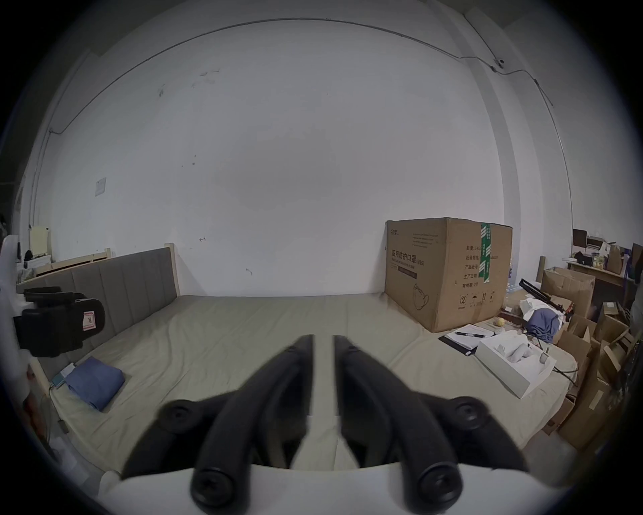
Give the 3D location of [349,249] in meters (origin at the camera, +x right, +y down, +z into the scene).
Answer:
(0.181, -0.054, 1.228)

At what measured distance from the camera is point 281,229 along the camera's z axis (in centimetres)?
116.9

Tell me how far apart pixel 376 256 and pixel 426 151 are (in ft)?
2.991

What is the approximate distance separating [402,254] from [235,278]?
1.057 m

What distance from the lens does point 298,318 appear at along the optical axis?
2.955 feet

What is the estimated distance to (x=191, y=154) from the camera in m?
1.024

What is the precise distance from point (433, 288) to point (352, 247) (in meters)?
0.608

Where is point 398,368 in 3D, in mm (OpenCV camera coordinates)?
(243, 348, 503)

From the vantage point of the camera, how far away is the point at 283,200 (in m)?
1.144

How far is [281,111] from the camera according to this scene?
1.046m

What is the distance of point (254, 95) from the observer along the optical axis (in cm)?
100.2

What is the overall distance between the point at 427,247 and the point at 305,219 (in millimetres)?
727

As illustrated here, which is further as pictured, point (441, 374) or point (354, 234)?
point (354, 234)

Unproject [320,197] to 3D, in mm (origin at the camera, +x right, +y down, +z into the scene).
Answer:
(-3, -377, 1164)

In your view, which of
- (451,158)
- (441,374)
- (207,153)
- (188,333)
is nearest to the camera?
(441,374)

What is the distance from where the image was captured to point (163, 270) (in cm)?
96.5

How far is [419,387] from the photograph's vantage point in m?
0.411

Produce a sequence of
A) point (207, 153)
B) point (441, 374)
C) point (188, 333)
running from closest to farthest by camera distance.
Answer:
point (441, 374)
point (188, 333)
point (207, 153)

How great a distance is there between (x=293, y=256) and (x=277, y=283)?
20.7 centimetres

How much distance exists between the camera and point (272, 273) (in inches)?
47.32

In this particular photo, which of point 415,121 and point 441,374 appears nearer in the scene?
point 441,374

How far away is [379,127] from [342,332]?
1336 mm

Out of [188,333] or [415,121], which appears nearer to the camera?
[188,333]
